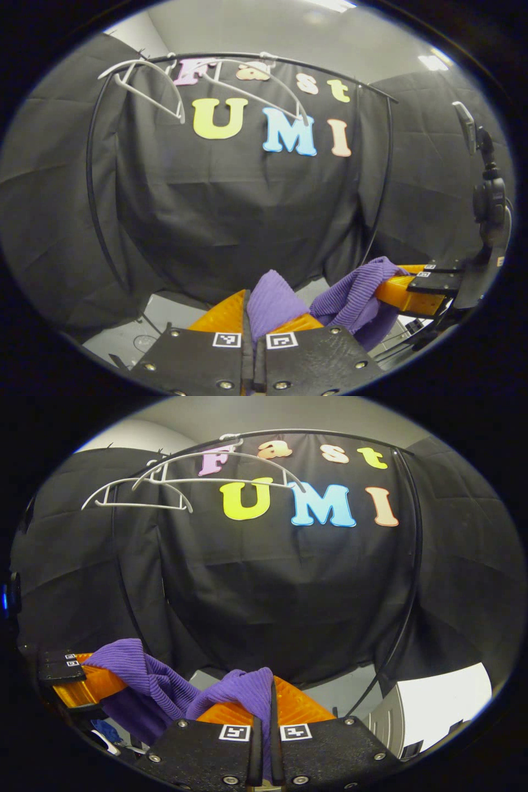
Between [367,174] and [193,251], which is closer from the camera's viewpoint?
[193,251]

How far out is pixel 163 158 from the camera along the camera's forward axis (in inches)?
31.15

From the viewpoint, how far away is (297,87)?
84.5cm

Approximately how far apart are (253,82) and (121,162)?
94.7cm

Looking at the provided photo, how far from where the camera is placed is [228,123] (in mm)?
845

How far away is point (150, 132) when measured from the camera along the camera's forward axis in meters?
0.756

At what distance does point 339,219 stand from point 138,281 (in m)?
1.277

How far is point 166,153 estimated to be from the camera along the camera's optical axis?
2.593 feet

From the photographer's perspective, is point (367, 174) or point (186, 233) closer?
point (186, 233)

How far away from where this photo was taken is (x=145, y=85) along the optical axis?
700 millimetres

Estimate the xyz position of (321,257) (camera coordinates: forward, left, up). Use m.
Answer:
(0.952, -0.346, -0.394)

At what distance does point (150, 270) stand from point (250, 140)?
1.032 meters

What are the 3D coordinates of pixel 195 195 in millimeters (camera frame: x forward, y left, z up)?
(829, 340, 18)

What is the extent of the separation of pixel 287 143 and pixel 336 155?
0.305m

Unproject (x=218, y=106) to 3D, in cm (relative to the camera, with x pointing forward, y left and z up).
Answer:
(82.2, 23.8, 57.8)

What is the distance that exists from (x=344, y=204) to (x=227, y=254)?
71.1 cm

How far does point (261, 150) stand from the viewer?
860mm

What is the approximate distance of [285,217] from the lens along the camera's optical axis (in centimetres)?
83.6

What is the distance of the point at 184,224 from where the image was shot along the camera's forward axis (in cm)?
79.9

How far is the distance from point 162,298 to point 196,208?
2.493 ft
